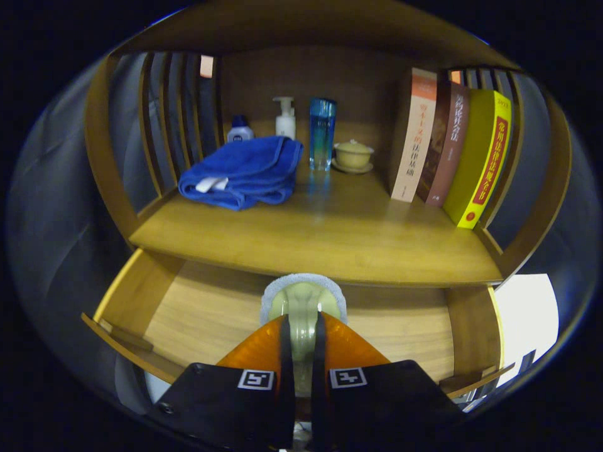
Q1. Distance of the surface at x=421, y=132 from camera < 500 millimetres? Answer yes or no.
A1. yes

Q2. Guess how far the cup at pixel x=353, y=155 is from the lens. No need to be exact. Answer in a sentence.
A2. The camera is separated from the cup at pixel x=353, y=155 by 375 millimetres.

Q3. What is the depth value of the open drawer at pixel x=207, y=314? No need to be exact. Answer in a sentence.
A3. The open drawer at pixel x=207, y=314 lies at roughly 261 millimetres from the camera.

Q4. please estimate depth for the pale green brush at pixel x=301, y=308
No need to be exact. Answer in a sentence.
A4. Measured from the camera, the pale green brush at pixel x=301, y=308 is 135 millimetres away.

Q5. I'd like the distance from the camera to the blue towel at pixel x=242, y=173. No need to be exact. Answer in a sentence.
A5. The distance between the lens and the blue towel at pixel x=242, y=173 is 282 millimetres.

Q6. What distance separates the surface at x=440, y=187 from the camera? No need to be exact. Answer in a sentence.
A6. From the lens, the surface at x=440, y=187 is about 297 millimetres away.

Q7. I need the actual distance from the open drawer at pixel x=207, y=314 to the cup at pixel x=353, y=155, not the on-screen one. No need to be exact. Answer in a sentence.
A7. The open drawer at pixel x=207, y=314 and the cup at pixel x=353, y=155 sit about 414 millimetres from each other.

